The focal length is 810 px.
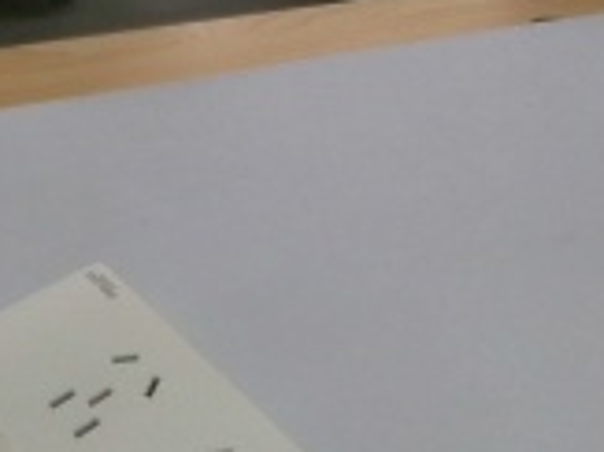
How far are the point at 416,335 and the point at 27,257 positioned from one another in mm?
153

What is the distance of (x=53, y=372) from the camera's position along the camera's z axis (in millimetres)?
245

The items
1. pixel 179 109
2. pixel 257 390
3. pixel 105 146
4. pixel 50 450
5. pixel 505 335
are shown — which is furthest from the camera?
pixel 179 109

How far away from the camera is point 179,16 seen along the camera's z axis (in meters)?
1.783

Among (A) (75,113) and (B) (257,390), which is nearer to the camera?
(B) (257,390)

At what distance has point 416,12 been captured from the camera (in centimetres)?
56.4

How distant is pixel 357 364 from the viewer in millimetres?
296

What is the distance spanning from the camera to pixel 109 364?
9.85 inches

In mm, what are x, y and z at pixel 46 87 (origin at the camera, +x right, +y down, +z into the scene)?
(-145, -79, 440)

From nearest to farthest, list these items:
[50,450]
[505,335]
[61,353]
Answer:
[50,450] < [61,353] < [505,335]

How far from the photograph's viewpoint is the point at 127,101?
1.326 ft

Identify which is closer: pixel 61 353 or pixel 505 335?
pixel 61 353

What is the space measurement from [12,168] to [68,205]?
3.7cm

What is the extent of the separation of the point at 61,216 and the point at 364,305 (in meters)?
0.131

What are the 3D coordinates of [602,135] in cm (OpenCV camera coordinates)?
(15.6, -4.9, 43.2)

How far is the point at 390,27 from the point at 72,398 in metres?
0.378

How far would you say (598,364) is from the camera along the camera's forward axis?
312 mm

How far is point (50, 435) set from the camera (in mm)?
230

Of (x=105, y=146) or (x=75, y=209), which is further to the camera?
(x=105, y=146)

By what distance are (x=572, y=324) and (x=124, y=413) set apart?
179mm

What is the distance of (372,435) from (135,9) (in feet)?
5.439

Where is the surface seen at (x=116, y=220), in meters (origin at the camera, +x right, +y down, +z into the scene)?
(-0.079, -0.003, 0.337)

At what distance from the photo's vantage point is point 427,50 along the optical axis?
48.2 centimetres
